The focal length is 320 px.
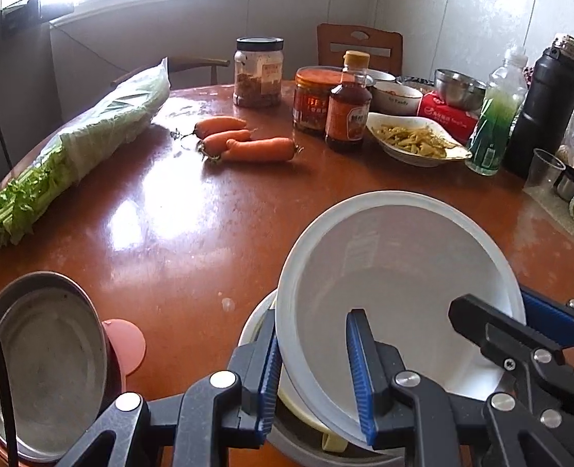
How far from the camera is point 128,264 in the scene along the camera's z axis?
0.923 feet

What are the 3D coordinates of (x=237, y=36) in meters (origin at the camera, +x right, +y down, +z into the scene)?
(-0.241, -0.874, 1.210)

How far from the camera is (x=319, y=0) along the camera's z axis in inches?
46.87

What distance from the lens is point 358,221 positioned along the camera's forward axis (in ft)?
0.441

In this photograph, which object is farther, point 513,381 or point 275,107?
point 275,107

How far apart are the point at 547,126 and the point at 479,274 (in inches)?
19.79

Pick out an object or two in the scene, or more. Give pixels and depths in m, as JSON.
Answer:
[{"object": "table", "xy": [141, 217], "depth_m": 0.334}]

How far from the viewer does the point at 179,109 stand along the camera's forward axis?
58.8 cm

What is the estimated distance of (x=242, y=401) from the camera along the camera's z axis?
3.02 inches

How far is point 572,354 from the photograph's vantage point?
8.15 inches

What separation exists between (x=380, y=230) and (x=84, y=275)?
0.912 feet

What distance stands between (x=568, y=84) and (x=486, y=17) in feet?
2.312

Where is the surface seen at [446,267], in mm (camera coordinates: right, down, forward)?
(79, 17, 144)

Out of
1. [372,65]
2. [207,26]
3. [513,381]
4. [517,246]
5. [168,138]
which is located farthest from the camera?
[372,65]

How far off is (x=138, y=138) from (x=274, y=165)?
25.6 centimetres

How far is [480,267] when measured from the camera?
0.128 m

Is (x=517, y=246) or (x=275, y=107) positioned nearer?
(x=517, y=246)

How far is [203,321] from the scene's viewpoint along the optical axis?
0.796ft
